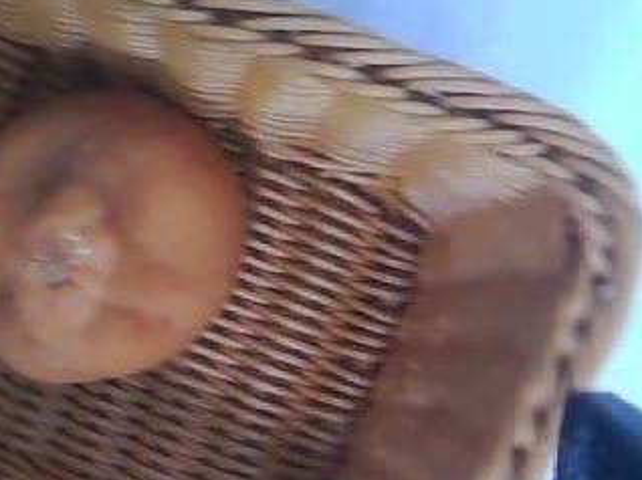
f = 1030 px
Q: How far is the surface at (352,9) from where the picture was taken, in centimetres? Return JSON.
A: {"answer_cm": 34.8}
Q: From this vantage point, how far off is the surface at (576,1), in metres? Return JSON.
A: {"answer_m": 0.361}
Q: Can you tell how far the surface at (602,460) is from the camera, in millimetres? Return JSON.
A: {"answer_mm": 115}
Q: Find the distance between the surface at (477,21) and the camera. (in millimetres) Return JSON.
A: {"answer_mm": 356}
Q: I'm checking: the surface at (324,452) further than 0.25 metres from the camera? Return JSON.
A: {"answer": true}
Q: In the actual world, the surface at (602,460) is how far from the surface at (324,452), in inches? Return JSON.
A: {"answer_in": 9.5}
